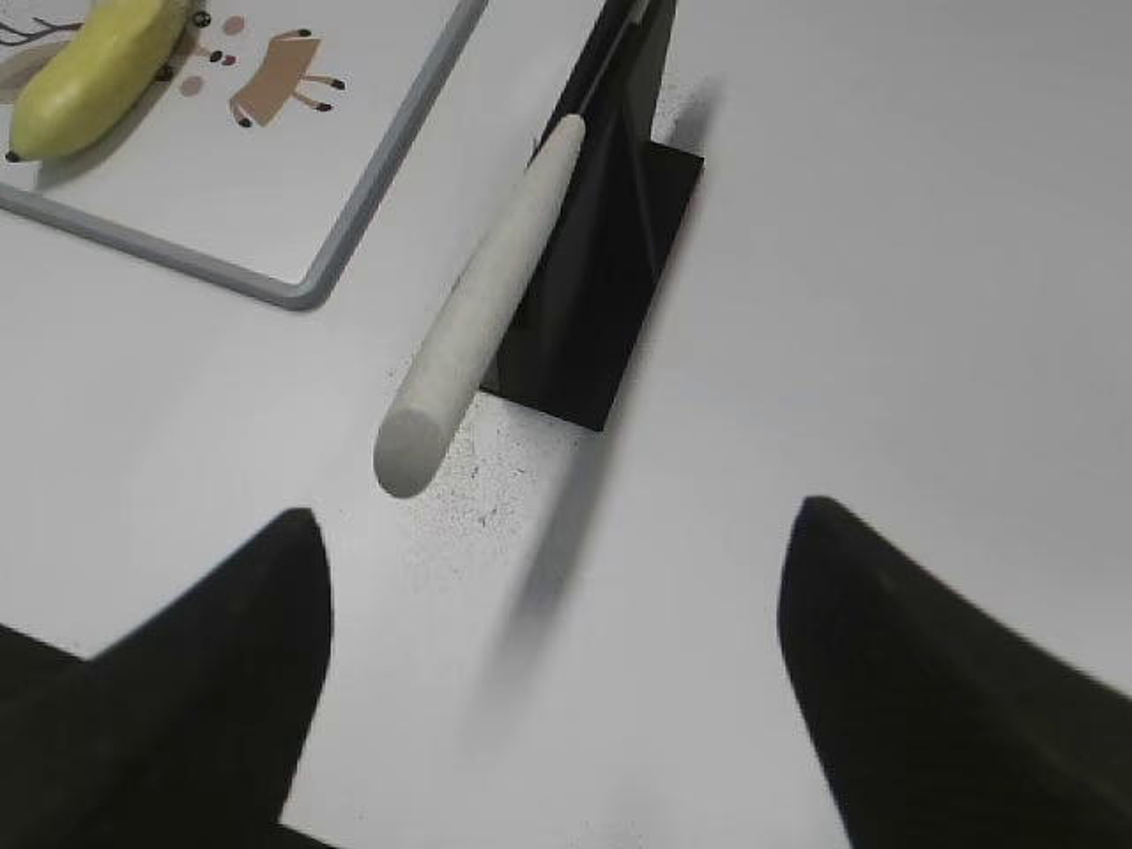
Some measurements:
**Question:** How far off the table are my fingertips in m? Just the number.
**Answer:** 0.238

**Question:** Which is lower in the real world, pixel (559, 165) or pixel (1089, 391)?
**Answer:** pixel (1089, 391)

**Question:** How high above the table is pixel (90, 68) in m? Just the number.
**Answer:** 0.036

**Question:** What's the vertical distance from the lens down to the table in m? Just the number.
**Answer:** 0.359

